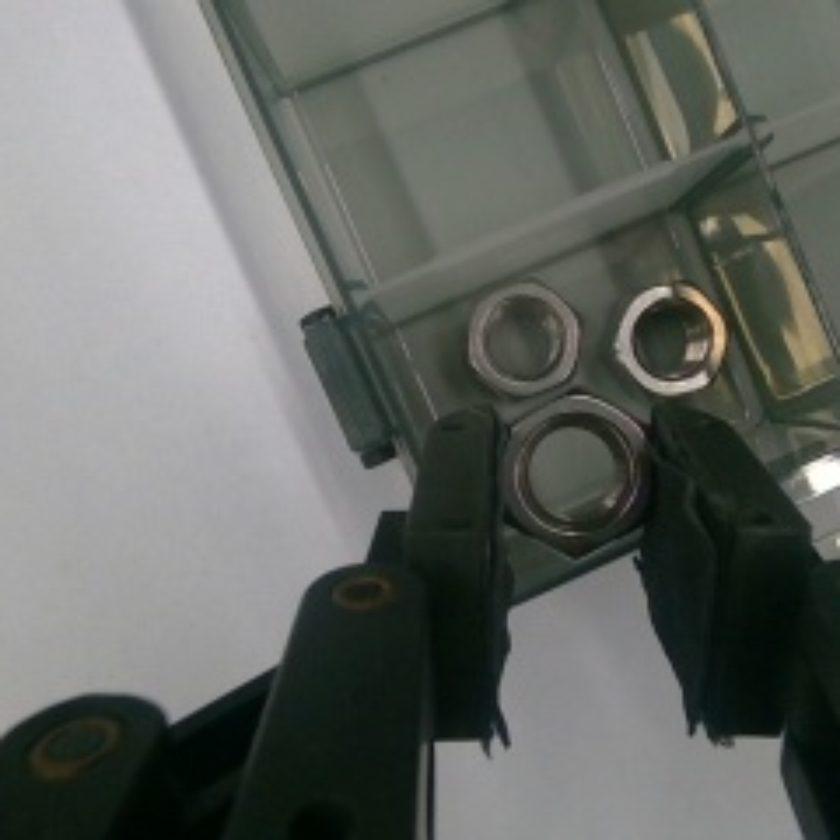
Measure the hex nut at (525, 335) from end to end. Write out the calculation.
True size ≈ 2.0 cm
Edges: (525, 281), (525, 393)
Size in the image = 393 − 281 = 112 px
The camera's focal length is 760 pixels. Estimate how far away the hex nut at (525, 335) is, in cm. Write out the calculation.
Depth = focal length × true size / size in the image = 760 × 2.0 / 112 = 13.6 cm
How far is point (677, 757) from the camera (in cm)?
15.7
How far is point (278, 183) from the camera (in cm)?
14.4
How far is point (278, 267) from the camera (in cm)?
14.6
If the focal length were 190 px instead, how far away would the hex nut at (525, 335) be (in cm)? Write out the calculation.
Depth = focal length × true size / size in the image = 190 × 2.0 / 112 = 3.4 cm
